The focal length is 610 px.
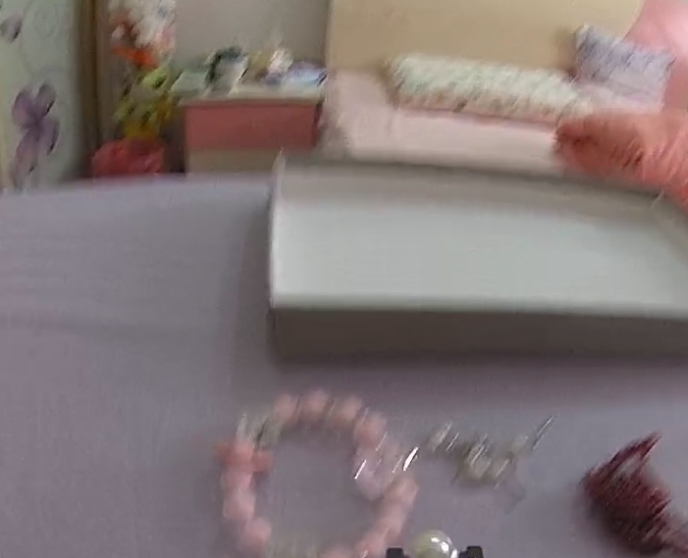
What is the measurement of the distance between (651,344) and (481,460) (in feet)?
0.459

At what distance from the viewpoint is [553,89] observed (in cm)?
195.8

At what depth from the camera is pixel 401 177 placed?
46.6 centimetres

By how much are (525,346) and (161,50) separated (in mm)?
2048

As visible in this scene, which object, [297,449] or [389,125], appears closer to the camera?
[297,449]

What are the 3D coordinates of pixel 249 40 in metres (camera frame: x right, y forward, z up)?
(-0.373, 2.149, 0.914)

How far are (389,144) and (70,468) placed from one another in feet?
4.671

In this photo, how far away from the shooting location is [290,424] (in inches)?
9.92

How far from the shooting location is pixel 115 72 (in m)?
2.038

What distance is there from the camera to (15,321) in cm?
31.4

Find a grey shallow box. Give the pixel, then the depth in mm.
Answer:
(516, 270), 383 mm

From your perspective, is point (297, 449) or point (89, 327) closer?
point (297, 449)

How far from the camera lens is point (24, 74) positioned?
1.526 m

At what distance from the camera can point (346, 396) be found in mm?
269

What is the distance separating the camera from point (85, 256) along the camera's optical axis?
1.241 feet

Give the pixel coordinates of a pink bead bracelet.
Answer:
(319, 495)

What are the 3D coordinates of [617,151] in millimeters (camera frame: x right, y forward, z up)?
(614, 1284, 323)

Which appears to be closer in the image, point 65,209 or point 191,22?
point 65,209

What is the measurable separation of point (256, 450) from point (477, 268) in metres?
0.202
